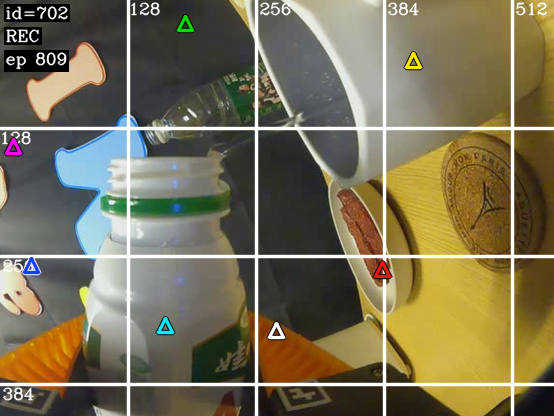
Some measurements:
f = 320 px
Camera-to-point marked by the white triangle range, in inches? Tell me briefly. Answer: 4.8 inches or so.
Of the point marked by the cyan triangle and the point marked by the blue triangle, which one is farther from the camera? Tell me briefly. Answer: I think the point marked by the blue triangle.
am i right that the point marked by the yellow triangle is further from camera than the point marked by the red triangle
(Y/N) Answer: N
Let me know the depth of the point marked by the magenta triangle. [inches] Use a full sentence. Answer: The camera is 27.6 inches from the point marked by the magenta triangle.
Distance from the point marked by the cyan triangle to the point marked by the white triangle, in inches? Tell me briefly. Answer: Looks like 2.2 inches.
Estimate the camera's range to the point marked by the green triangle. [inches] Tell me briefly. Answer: Roughly 25.8 inches from the viewpoint.
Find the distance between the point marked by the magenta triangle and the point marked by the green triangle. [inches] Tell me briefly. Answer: Close to 26.7 inches.
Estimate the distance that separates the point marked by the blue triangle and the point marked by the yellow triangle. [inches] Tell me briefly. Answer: Around 41.9 inches, point to point.
